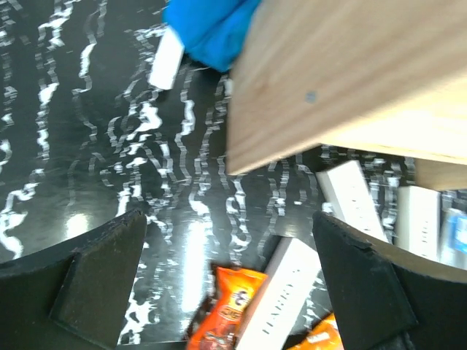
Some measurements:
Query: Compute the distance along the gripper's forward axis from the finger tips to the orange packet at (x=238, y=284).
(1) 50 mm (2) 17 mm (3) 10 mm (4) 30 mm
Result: (1) 50 mm
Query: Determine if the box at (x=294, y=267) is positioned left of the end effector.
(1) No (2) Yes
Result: (1) No
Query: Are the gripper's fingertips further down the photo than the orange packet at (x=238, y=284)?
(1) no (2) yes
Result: (1) no
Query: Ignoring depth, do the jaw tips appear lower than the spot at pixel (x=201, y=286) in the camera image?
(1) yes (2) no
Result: (2) no
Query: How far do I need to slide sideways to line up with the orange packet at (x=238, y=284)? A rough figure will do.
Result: Right by 7 mm.
